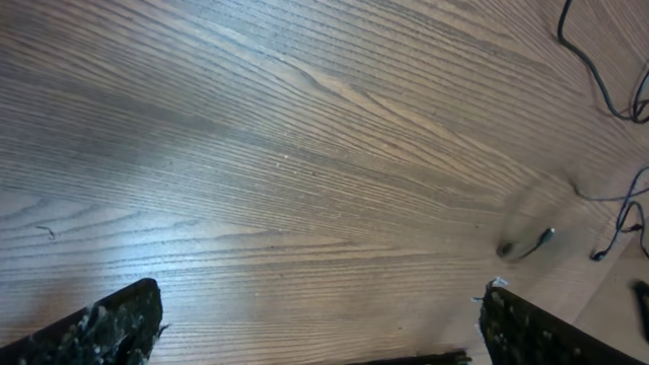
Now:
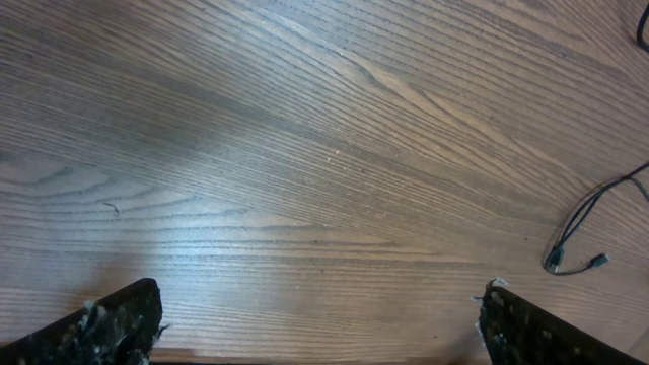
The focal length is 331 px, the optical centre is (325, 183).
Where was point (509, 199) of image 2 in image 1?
[458, 190]
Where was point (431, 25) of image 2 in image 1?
[368, 28]
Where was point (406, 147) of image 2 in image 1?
[354, 147]
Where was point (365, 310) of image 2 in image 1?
[329, 310]
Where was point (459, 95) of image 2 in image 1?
[402, 95]
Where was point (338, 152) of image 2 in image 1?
[286, 157]
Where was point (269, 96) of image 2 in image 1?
[210, 105]
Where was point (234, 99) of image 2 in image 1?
[173, 110]
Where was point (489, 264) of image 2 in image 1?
[444, 253]
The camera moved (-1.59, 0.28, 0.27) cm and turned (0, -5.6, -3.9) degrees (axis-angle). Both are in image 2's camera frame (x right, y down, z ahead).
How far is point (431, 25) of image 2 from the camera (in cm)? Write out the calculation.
In image 1: (368, 28)
Lens distortion: small
Without the rotation = (368, 28) rotated by (0, 5.6, 3.9) degrees = (412, 29)
Shift in x = 412 − 431 = -19 px
Pixels from centre = 412 − 325 = 87 px
Depth = (focal length × move right − pixels from centre × move ahead) ÷ shift = (331 × (-1.59) − 87 × 0.27) ÷ (-19) = (-526.29 − 23.49) ÷ (-19) = -549.78 ÷ (-19) = 28.9 cm
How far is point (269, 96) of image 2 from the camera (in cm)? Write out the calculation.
In image 1: (210, 105)
Lens distortion: small
Without the rotation = (210, 105) rotated by (0, 5.6, 3.9) degrees = (250, 101)
Shift in x = 250 − 269 = -19 px
Pixels from centre = 250 − 325 = -75 px
Depth = (focal length × move right − pixels from centre × move ahead) ÷ shift = (331 × (-1.59) − (-75) × 0.27) ÷ (-19) = (-526.29 − (-20.25)) ÷ (-19) = -506.04 ÷ (-19) = 26.6 cm
